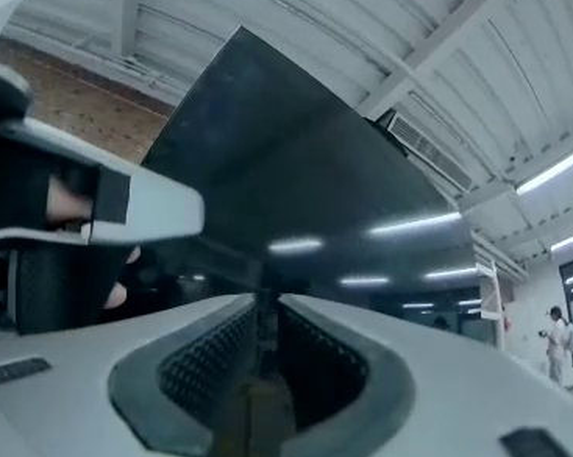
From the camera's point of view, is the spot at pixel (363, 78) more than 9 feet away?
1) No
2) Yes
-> 1
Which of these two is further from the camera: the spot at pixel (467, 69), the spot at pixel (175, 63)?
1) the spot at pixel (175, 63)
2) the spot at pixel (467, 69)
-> 1
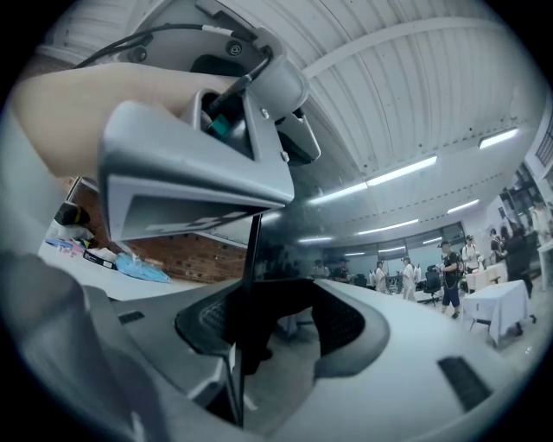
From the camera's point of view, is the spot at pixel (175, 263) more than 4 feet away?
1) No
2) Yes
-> 1
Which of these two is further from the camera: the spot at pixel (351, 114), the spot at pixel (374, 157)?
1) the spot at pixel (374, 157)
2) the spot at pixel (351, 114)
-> 1
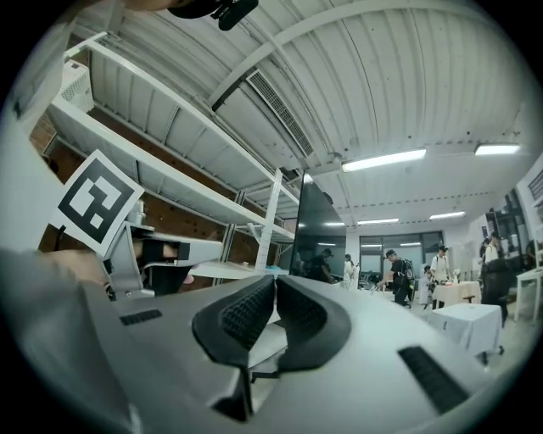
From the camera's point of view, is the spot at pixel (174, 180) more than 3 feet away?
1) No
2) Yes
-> 1
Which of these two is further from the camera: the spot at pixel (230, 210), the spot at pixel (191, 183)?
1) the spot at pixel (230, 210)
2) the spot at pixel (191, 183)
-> 1
